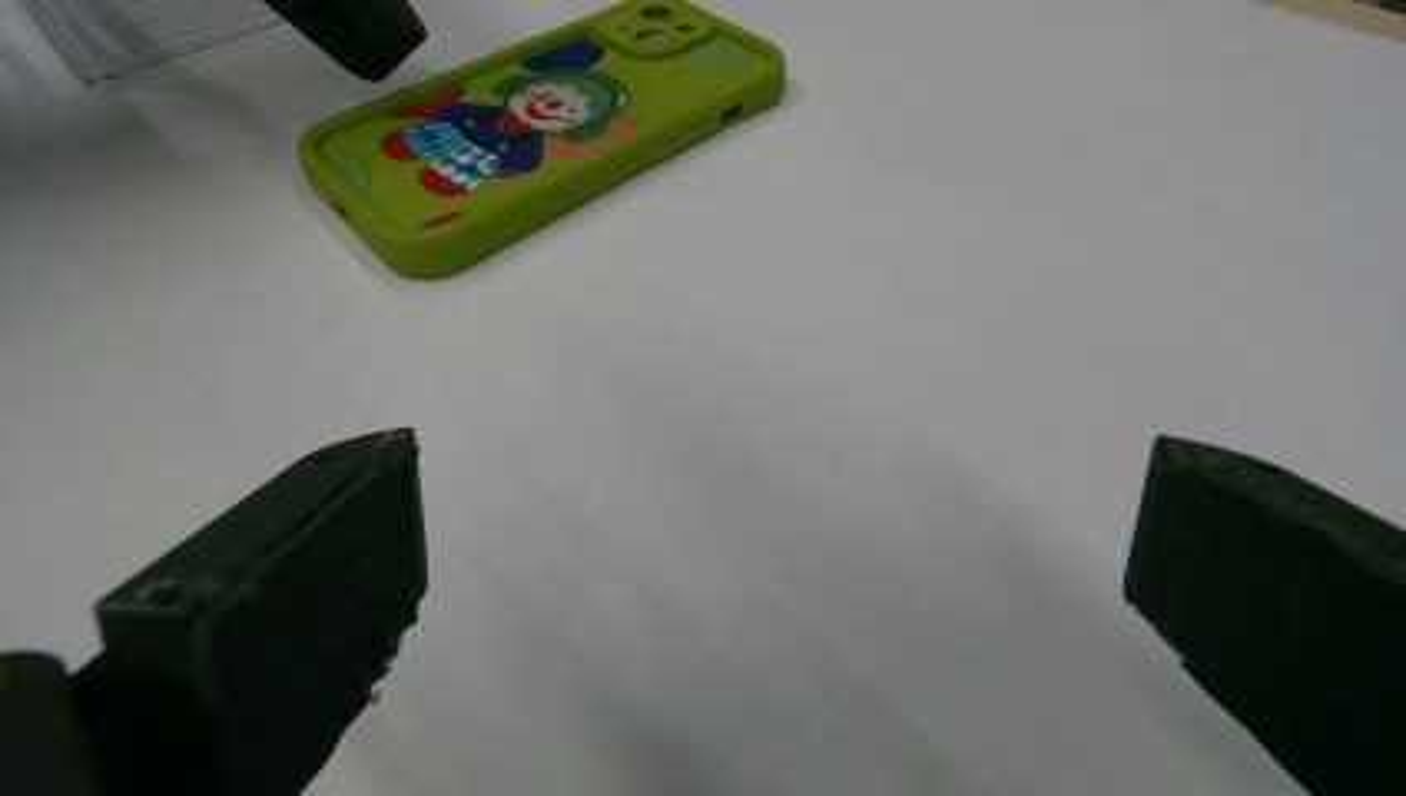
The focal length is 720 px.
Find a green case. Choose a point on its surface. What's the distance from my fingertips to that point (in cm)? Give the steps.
Where the fingertips would meet: pixel (760, 440), depth: about 11.2 cm
Green case: pixel (462, 160), depth: about 21.3 cm
Forward = object depth - fingertip depth = 21.3 - 11.2 = 10.1 cm
Right of the fingertips: about -8.0 cm
Down from the fingertips: about -7.7 cm
Straight-line distance = sqrt(forward^2 + right^2 + down^2) = sqrt(10.1^2 + (-8.0)^2 + (-7.7)^2) = 15.0 cm
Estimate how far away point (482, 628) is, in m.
0.138
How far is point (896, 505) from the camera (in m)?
0.154
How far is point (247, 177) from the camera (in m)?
0.228
